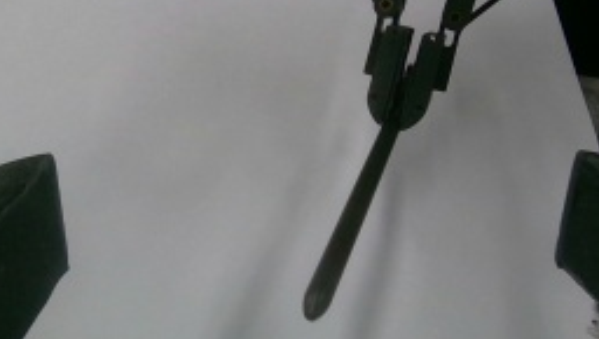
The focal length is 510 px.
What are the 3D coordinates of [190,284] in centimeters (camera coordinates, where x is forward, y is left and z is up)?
(20.6, 4.4, -4.6)

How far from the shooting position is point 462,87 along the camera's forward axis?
327mm

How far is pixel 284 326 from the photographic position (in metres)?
0.198

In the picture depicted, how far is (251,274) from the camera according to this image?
0.698 feet

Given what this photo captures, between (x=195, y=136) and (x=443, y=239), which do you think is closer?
(x=443, y=239)

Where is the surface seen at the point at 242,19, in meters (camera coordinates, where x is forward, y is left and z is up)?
(0.371, 0.043, 0.112)

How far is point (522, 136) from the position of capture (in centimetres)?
29.5

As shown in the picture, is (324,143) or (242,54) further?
(242,54)

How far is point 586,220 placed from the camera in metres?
0.088

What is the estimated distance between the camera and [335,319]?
20.2 centimetres

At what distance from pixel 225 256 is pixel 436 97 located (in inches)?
6.84

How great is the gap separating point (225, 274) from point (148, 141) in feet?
0.310

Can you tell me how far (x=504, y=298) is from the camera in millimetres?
217

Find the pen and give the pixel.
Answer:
[354, 213]

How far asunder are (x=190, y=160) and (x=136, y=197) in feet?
0.116

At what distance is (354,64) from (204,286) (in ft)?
0.634

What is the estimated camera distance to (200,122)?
0.281 metres

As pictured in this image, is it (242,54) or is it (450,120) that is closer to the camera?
(450,120)
